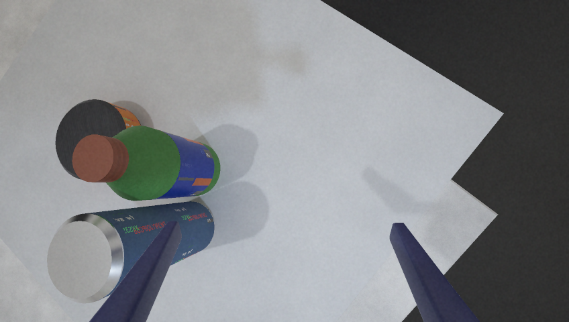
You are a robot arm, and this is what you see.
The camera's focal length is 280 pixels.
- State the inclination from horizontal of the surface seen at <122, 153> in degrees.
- 90°.
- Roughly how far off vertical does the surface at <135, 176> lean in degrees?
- 31°.
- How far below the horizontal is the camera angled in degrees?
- 78°.
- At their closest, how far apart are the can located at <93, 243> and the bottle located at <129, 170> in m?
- 0.005 m.
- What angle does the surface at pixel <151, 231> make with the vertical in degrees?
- 0°.
